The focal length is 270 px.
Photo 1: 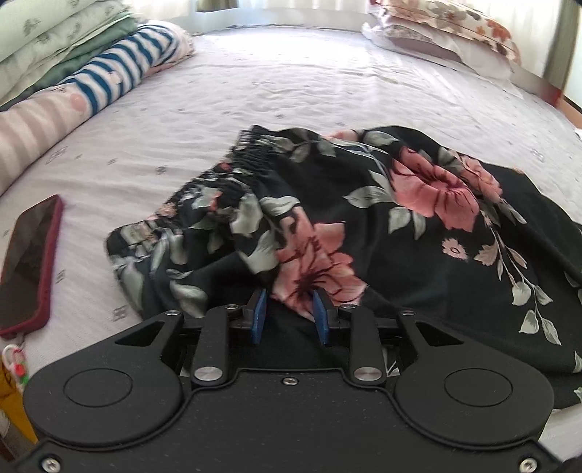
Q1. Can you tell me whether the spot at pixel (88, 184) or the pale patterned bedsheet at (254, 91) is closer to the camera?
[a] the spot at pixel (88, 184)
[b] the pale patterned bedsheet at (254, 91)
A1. a

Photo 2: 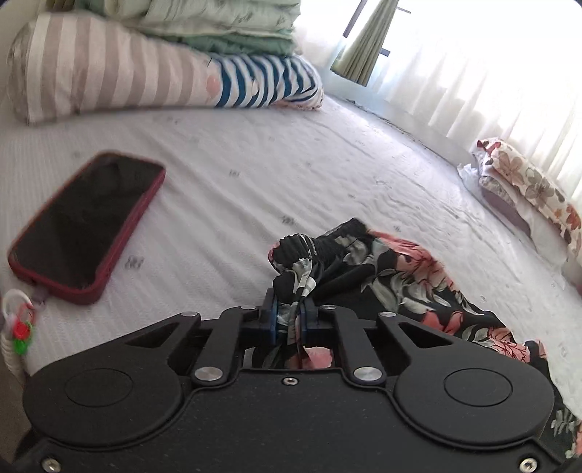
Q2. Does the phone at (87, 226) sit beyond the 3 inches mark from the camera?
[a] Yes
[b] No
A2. a

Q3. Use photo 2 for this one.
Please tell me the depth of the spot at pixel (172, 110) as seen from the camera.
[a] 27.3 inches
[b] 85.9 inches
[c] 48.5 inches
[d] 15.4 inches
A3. d

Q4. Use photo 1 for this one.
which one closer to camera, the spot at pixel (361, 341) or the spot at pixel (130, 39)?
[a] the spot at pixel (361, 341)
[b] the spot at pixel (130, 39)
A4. a

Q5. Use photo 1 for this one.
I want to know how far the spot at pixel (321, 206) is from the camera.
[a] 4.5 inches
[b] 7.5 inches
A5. b

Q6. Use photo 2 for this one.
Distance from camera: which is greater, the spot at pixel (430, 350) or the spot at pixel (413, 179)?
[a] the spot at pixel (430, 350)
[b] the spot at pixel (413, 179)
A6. b

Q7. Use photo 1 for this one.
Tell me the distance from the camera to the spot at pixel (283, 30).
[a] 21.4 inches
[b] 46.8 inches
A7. b

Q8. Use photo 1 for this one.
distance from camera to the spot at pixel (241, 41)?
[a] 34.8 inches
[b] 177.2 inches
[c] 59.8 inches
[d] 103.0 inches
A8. a

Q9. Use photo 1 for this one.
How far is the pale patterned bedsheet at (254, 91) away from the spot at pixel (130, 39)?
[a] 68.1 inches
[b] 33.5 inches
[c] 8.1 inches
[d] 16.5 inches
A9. d

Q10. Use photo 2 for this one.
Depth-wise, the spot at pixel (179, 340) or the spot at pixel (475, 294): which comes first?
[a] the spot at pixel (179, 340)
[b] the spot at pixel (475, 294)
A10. a

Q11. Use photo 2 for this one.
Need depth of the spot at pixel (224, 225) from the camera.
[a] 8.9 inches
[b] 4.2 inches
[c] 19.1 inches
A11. a

